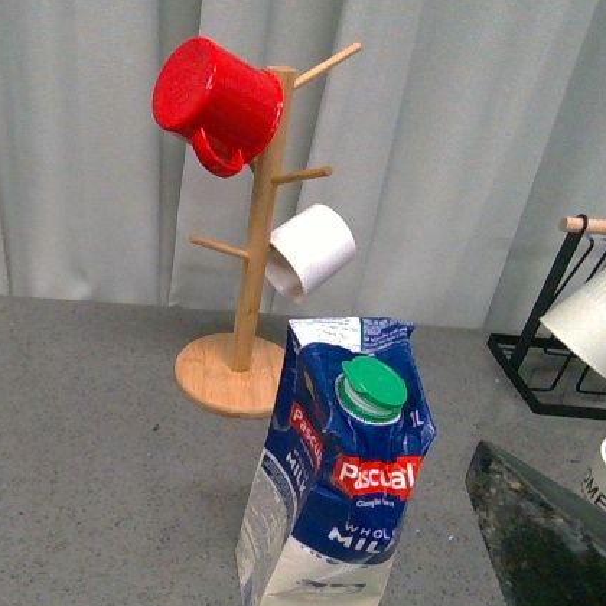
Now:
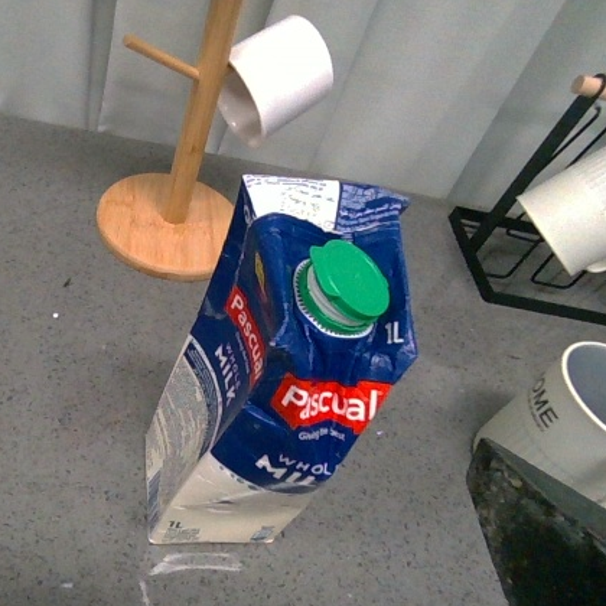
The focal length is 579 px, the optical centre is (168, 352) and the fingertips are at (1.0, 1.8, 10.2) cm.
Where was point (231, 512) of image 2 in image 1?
[317, 599]
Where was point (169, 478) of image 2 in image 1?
[260, 575]
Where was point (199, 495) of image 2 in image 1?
[287, 578]
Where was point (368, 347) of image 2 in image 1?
[399, 431]
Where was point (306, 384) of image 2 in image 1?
[355, 460]
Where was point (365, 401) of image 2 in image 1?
[404, 472]
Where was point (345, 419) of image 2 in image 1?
[392, 489]
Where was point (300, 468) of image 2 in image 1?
[364, 533]
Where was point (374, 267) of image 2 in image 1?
[393, 373]
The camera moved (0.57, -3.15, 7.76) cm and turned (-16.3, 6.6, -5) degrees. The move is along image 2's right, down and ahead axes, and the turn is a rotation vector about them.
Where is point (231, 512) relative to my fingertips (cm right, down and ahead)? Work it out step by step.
Match in image 1: (317, 599)
Lens distortion: small
Without the rotation = (317, 599) rotated by (16.3, -6.6, 5) degrees = (226, 426)
Disparity in y = 426 - 512 = -86 px
Pixels from centre = 426 - 352 = 74 px
Depth = (focal length * move down - pixels from centre * move ahead) / disparity = (579 * (-3.15) - 74 * 7.76) / (-86) = (-1823.85 - 574.24) / (-86) = -2398.09 / (-86) = 27.9 cm
Right of the camera = (x - centre x) * depth / focal length = (231 - 168) * 27.9 / 579 = 3.0 cm
Down from the camera = (y - centre y) * depth / focal length = (512 - 352) * 27.9 / 579 = 7.7 cm
From the fingertips = (right, down, depth) - fingertips = (3.0, 7.7, 27.9) - (1.0, 1.8, 10.2) = (2.0, 5.9, 17.7) cm
Between the fingers? no
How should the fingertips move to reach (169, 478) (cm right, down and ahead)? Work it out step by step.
Match in image 1: (260, 575)
Lens distortion: small
Without the rotation = (260, 575) rotated by (16.3, -6.6, 5) degrees = (177, 403)
Disparity in y = 403 - 478 = -75 px
Pixels from centre = 403 - 352 = 51 px
Depth = (focal length * move down - pixels from centre * move ahead) / disparity = (579 * (-3.15) - 51 * 7.76) / (-75) = (-1823.85 - 395.76) / (-75) = -2219.61 / (-75) = 29.6 cm
Right of the camera = (x - centre x) * depth / focal length = (169 - 168) * 29.6 / 579 = 0.1 cm
Down from the camera = (y - centre y) * depth / focal length = (478 - 352) * 29.6 / 579 = 6.4 cm
From the fingertips = (right, down, depth) - fingertips = (0.1, 6.4, 29.6) - (1.0, 1.8, 10.2) = (-0.9, 4.6, 19.4) cm
Between the fingers? no
